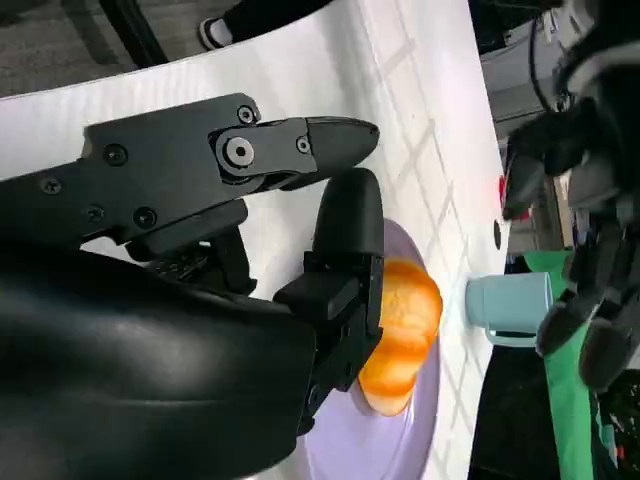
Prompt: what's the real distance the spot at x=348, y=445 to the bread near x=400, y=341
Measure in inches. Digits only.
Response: 3.3

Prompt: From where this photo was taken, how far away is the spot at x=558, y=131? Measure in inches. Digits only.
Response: 8.7

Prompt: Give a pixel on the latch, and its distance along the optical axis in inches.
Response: Latch not found.

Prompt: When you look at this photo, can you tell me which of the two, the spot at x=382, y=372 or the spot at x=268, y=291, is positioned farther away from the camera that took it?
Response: spot at x=382, y=372

